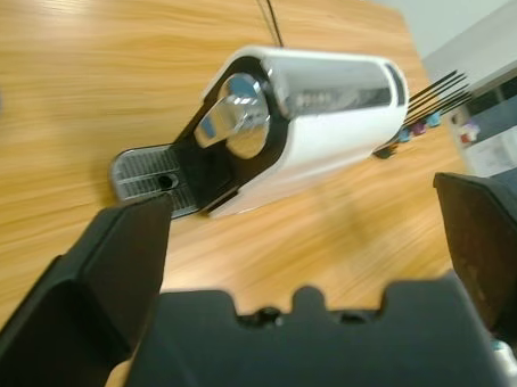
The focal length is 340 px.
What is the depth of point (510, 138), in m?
2.213
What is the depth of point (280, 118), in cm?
26.1
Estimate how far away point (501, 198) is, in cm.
8.6
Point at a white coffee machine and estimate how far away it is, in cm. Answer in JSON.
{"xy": [287, 116], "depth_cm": 25.8}
